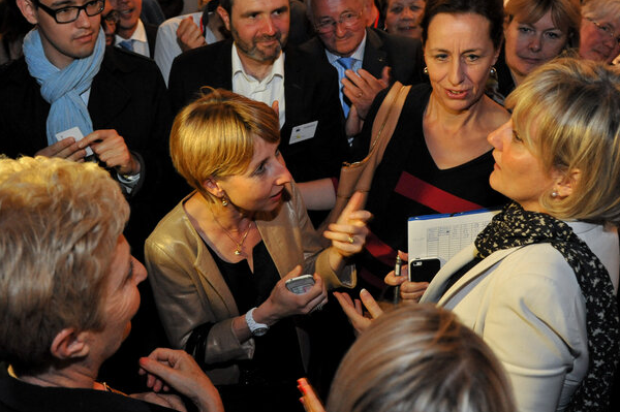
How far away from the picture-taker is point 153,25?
4.63 meters

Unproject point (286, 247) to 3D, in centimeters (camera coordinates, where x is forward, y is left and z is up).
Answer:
(223, 10, -17)

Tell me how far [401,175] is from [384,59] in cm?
160

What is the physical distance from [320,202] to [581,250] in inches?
63.9

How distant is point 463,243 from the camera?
1.96 m

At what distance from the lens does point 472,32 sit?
213cm

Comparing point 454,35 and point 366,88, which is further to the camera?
point 366,88

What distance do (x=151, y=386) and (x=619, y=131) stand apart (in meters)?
1.45

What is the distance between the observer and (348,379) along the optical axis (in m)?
0.88

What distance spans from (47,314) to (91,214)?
8.6 inches

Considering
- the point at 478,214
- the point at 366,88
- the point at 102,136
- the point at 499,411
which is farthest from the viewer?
the point at 366,88

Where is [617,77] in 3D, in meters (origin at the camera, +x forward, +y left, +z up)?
(1.36, -0.76, 0.32)

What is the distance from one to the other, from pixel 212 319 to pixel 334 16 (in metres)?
2.23

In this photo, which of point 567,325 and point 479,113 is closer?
point 567,325

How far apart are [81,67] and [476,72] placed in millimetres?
1805

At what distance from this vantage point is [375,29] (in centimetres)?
382

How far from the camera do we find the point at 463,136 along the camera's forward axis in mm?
2215

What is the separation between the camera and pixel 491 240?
1489 mm

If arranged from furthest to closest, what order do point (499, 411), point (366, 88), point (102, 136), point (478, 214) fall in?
1. point (366, 88)
2. point (102, 136)
3. point (478, 214)
4. point (499, 411)

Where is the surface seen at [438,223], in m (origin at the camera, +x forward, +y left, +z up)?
(1.92, -0.45, -0.06)

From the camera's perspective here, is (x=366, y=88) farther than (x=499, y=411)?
Yes

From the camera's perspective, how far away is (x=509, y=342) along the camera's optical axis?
127 cm

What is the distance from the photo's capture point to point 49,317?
3.51 feet
